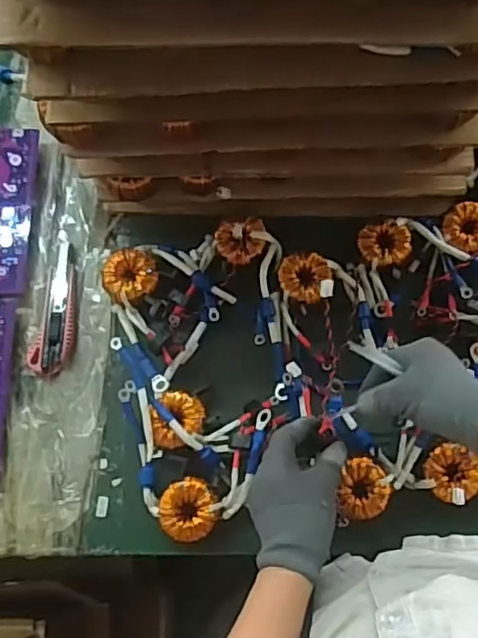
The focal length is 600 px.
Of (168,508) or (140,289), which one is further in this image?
(140,289)

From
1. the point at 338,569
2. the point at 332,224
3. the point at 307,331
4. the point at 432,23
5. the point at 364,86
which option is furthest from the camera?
the point at 332,224

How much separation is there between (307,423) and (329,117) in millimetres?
272

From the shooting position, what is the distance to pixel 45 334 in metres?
0.661

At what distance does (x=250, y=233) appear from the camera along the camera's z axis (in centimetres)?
64.9

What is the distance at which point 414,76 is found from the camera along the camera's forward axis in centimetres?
46.7

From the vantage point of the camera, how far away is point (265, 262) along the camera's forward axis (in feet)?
2.108

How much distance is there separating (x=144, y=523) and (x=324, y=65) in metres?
0.462

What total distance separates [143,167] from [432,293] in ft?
1.071

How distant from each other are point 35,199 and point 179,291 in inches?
7.93

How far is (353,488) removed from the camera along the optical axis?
0.574 metres

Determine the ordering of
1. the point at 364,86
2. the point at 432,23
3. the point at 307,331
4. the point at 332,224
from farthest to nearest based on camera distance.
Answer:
the point at 332,224
the point at 307,331
the point at 364,86
the point at 432,23

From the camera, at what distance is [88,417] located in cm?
64.8

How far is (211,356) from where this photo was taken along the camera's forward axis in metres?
0.648

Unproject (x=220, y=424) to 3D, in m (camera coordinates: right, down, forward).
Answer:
(-0.017, 0.108, 0.612)

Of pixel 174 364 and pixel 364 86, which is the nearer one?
pixel 364 86

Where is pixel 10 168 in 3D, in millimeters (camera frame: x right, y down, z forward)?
(-253, -168, 710)

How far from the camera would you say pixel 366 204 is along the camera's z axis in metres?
0.664

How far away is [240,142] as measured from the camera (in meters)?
0.560

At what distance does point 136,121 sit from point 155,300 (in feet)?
0.634

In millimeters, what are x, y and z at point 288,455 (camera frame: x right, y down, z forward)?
(44, 119, 515)

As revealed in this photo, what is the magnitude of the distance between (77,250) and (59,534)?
304 millimetres

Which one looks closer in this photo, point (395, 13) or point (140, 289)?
point (395, 13)
